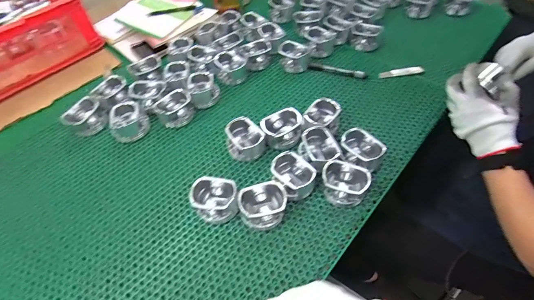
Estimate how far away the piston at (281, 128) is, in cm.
56.2
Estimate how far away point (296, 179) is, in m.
0.467
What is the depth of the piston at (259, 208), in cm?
46.2
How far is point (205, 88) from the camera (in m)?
0.624
